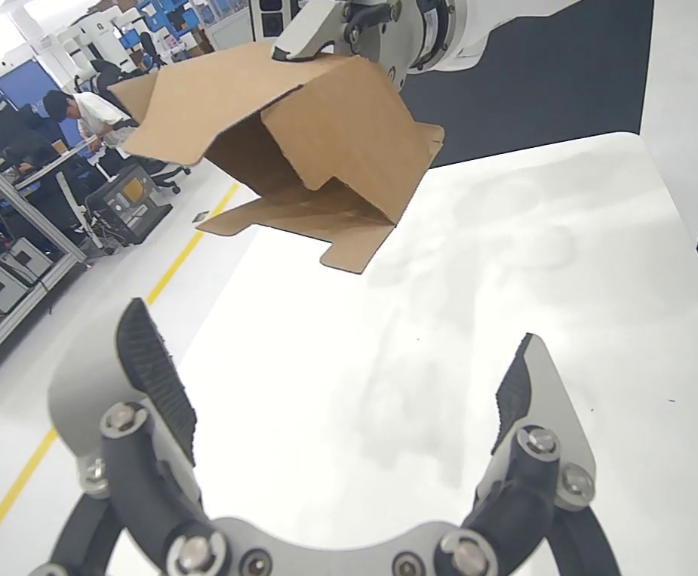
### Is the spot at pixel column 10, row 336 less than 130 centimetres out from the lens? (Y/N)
N.

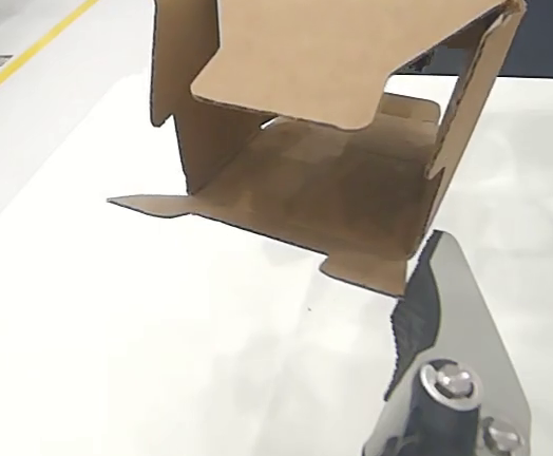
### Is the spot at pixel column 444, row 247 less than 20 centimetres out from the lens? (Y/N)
Y.

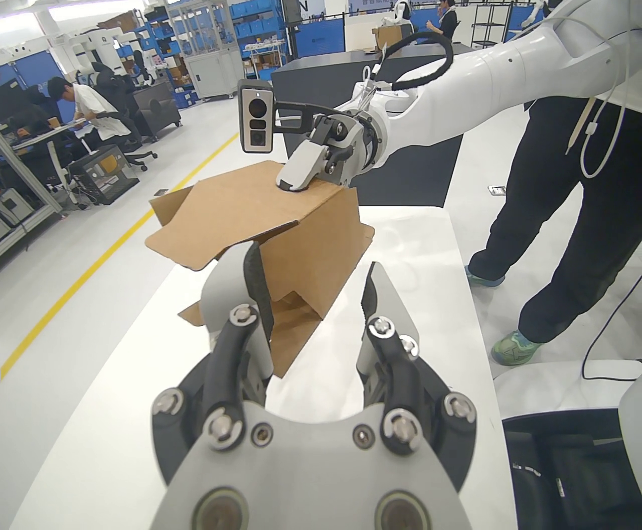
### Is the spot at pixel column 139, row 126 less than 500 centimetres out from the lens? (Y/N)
Y.

